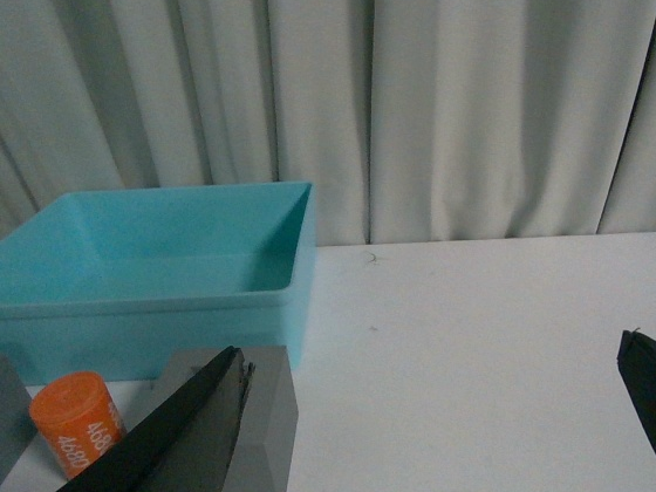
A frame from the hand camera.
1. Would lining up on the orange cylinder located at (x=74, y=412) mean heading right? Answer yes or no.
No.
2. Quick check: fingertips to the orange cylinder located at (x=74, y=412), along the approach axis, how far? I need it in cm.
Around 14.1 cm forward.
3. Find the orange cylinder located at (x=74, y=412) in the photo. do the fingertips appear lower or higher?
In the photo, the fingertips appear higher than the orange cylinder located at (x=74, y=412).
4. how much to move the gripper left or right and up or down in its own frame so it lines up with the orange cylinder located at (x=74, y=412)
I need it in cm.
It's 21.6 cm left and 18.9 cm down in the gripper's frame.
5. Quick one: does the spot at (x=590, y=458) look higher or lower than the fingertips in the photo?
In the photo, the spot at (x=590, y=458) appears lower than the fingertips.
